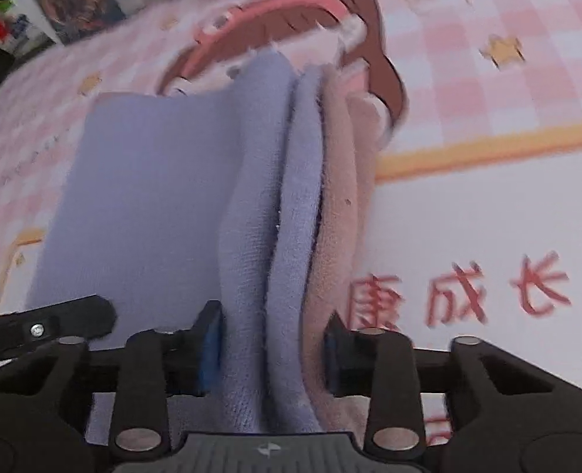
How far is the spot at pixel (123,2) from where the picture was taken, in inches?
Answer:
The depth is 16.7 in.
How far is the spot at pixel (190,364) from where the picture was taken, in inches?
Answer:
The depth is 3.6 in.
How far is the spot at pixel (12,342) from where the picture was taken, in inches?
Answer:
The depth is 5.6 in.
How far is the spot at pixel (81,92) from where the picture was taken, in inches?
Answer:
The depth is 16.5 in.
